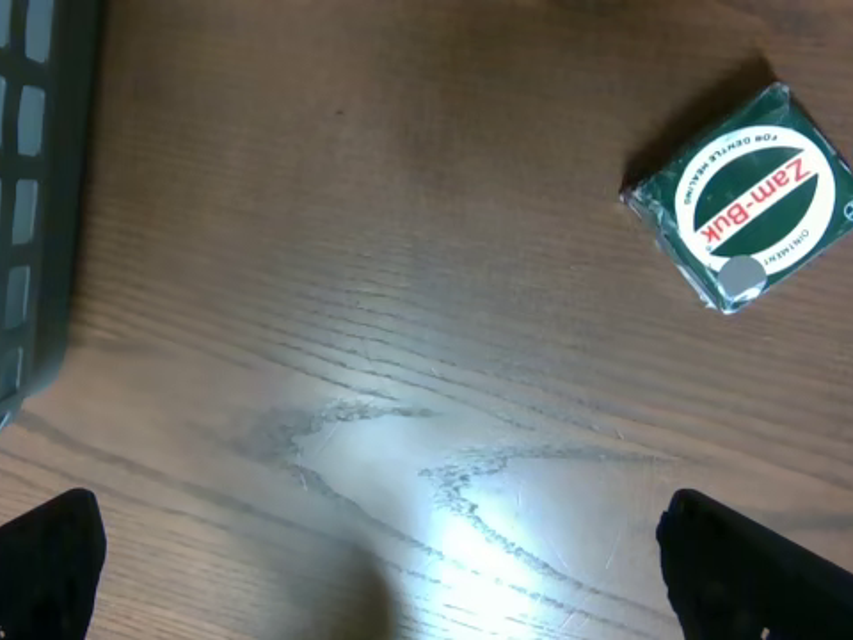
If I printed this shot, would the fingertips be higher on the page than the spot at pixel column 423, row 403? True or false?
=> false
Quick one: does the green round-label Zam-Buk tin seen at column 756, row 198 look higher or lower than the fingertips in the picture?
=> higher
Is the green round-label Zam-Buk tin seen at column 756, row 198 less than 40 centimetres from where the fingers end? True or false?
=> true
